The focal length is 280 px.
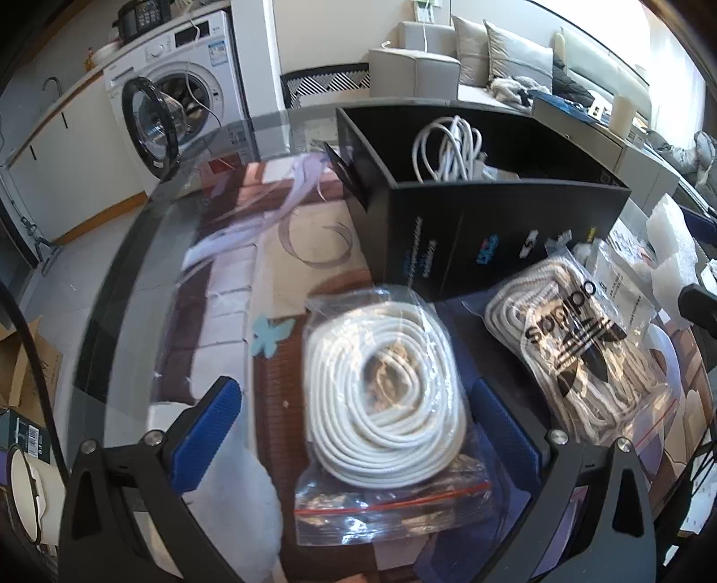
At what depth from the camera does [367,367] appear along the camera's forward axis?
10.4 cm

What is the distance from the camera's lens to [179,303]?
15.4 centimetres

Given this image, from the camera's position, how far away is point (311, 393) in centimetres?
9.9

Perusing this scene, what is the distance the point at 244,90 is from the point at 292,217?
110.3cm

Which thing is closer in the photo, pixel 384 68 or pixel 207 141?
pixel 207 141

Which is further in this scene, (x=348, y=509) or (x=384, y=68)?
(x=384, y=68)

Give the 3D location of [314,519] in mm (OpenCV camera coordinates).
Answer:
(-17, 90, 85)

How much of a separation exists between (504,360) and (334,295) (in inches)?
3.84

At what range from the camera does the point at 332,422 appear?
9.2 cm

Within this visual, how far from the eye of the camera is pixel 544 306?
106mm

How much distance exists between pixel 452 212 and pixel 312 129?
333 millimetres

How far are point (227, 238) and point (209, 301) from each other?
0.194 feet

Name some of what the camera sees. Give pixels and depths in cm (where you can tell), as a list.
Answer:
- coiled white cable (449, 148)
- box (488, 233): 11.0 cm

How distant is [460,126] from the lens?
15.4 cm

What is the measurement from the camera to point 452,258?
11.8 cm

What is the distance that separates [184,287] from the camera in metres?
0.16

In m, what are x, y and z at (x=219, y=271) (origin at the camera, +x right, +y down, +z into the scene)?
(-0.092, -0.018, 0.168)
